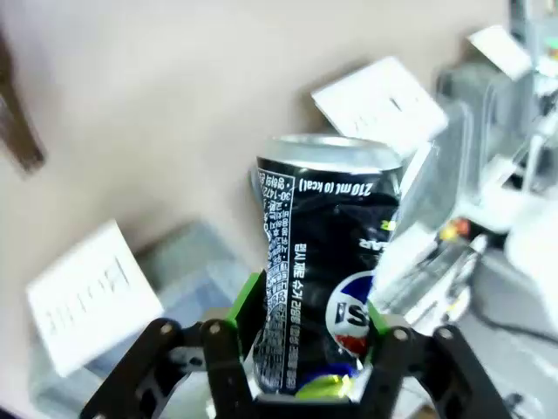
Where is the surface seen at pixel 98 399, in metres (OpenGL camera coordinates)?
(-0.054, -0.050, -0.070)

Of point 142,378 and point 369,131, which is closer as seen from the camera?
point 142,378

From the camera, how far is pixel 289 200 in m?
0.10

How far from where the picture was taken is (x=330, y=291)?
10.7 centimetres

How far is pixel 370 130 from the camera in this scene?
0.24m

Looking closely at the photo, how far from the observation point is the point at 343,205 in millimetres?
96

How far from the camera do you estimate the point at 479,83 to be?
0.32m

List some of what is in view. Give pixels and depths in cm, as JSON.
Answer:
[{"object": "Pepsi can", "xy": [327, 236], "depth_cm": 10.0}]

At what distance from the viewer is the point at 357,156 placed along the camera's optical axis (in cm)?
9.4

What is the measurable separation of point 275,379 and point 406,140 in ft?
0.70

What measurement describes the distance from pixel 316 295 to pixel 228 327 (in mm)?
34

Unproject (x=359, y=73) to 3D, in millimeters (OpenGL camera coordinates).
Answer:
(66, 135, -253)

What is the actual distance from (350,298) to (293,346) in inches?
1.21

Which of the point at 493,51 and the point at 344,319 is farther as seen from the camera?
the point at 493,51

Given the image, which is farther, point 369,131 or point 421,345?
point 369,131

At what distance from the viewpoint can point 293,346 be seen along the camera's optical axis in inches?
4.60

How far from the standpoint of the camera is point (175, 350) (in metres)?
0.10
